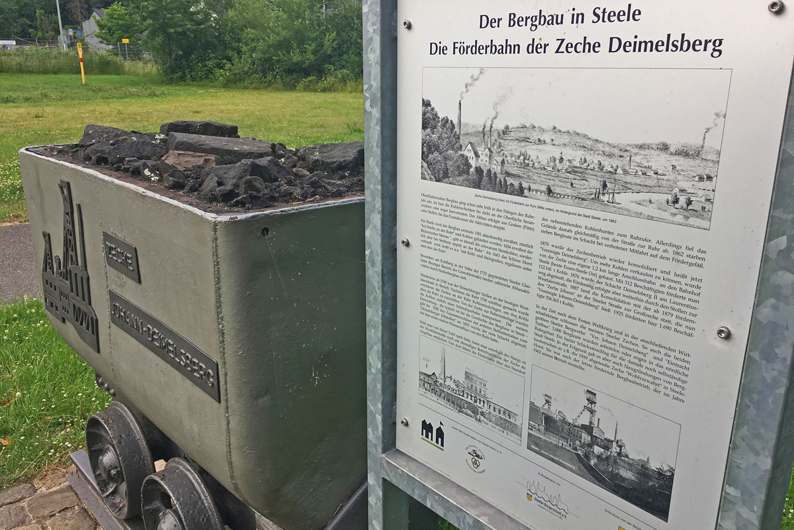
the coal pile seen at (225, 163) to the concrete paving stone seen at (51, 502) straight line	1.25 m
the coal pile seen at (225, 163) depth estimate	2.71 m
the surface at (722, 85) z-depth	1.53 m
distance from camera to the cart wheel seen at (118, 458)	2.73 m
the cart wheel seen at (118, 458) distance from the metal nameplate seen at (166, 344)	0.57 m
